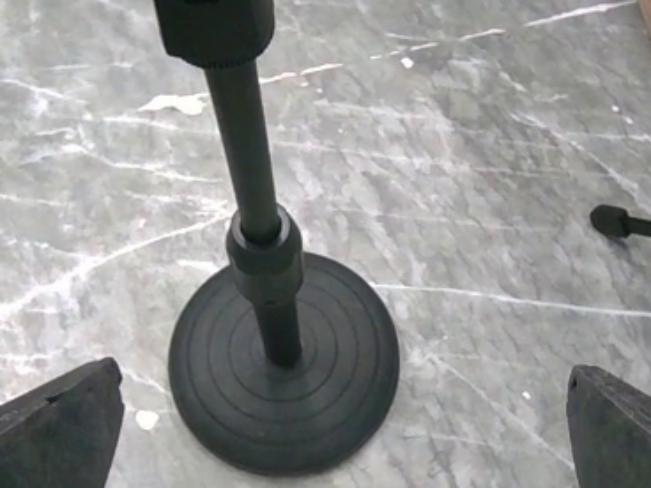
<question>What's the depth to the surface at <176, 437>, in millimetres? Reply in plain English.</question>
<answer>The camera sees the surface at <176, 437> at a depth of 359 millimetres.</answer>
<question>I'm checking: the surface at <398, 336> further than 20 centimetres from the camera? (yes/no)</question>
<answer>yes</answer>
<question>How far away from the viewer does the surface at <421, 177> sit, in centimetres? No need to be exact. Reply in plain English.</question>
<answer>The distance between the lens and the surface at <421, 177> is 42 centimetres.</answer>
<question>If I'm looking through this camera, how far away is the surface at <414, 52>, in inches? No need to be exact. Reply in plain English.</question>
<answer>The camera sees the surface at <414, 52> at a depth of 18 inches.</answer>
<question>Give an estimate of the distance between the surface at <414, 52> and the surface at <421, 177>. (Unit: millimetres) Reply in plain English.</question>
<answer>The Euclidean distance from the surface at <414, 52> to the surface at <421, 177> measures 83 millimetres.</answer>
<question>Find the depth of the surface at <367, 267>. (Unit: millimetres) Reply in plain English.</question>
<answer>From the viewpoint of this photo, the surface at <367, 267> is 396 millimetres away.</answer>
